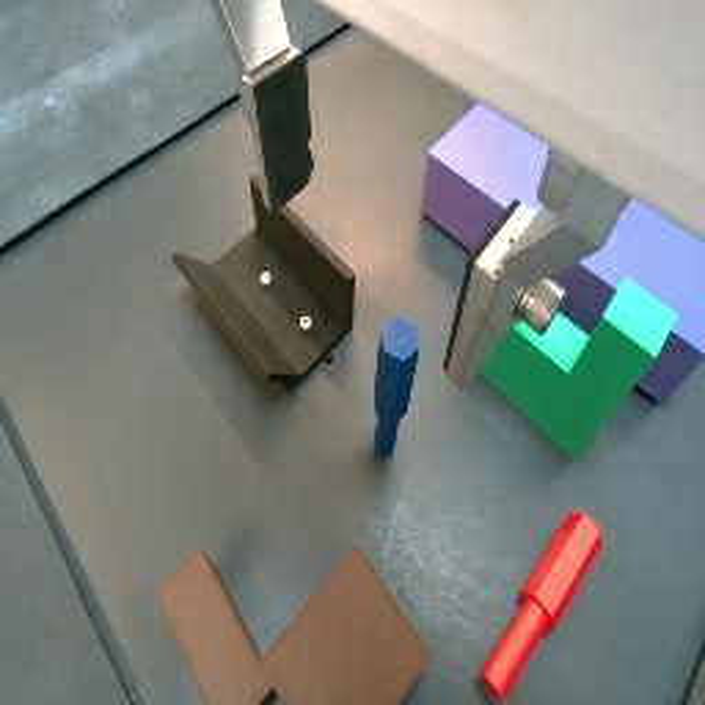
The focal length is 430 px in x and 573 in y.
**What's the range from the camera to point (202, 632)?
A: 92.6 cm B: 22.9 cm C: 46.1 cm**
B

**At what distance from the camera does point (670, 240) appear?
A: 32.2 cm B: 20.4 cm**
A

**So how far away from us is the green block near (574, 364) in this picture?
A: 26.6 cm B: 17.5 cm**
A

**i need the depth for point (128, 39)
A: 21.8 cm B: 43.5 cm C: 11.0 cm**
B

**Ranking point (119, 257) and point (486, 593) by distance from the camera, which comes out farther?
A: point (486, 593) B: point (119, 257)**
B

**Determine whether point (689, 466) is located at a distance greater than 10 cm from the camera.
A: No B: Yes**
B

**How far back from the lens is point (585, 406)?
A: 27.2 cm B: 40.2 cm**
A

